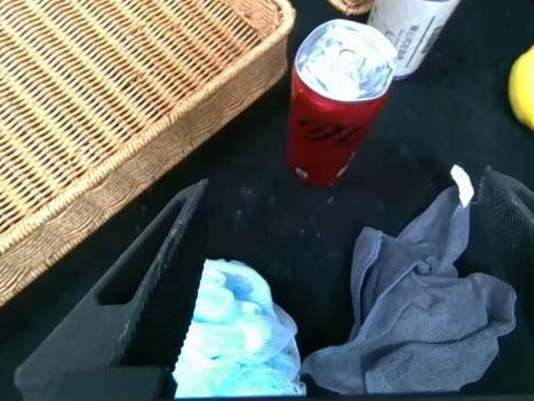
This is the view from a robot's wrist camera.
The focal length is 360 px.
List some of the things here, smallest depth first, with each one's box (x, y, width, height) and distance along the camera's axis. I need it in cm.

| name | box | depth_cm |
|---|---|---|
| red can | [287, 20, 108, 165] | 19.1 |
| gray cloth | [301, 187, 215, 207] | 26.2 |
| white bottle | [368, 0, 91, 79] | 29.1 |

